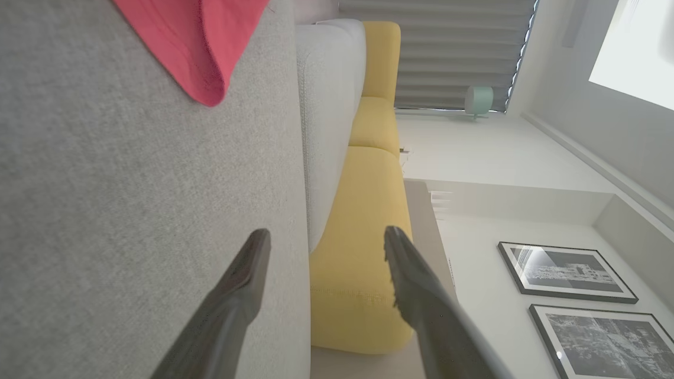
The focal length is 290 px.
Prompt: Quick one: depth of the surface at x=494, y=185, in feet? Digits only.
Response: 7

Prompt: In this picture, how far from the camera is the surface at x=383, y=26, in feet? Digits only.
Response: 9

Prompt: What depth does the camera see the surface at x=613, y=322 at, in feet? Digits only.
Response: 4

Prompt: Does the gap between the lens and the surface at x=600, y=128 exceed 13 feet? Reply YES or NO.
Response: NO

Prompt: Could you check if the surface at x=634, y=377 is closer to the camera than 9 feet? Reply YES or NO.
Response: YES

